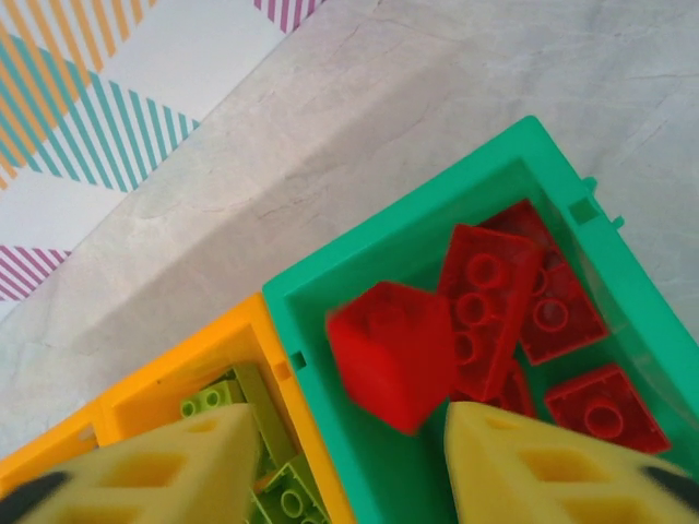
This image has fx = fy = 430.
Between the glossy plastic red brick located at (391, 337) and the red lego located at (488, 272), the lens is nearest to the glossy plastic red brick.
